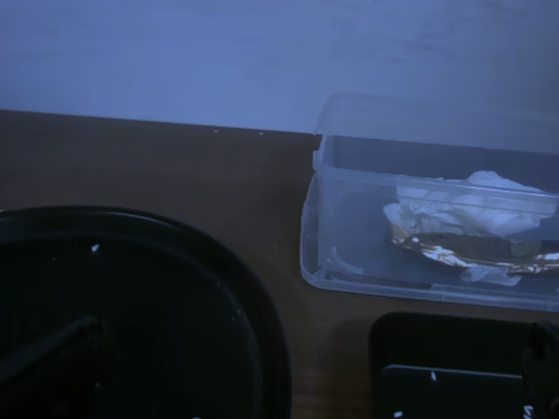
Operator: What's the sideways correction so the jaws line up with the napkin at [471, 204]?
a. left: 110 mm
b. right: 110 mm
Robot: b
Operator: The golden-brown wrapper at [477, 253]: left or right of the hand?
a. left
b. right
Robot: b
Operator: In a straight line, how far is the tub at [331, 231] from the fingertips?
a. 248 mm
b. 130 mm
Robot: a
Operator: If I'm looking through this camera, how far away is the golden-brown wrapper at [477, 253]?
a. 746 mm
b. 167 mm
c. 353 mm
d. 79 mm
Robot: c
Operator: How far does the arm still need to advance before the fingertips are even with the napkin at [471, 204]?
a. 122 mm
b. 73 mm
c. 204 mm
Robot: c
